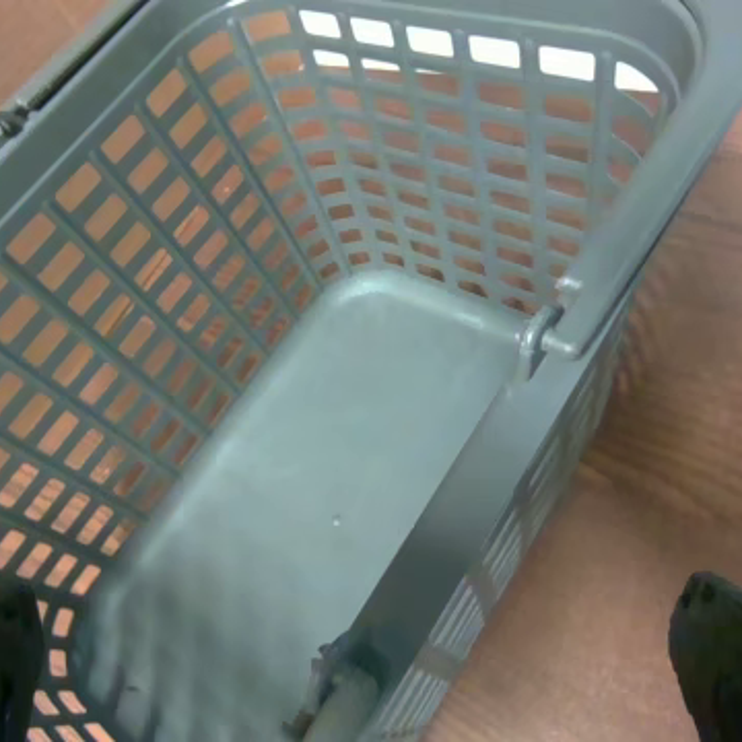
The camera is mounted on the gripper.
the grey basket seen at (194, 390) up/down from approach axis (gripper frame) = Down: 144 millimeters.
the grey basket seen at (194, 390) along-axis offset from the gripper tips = 341 millimeters.
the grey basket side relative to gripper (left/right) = Left.
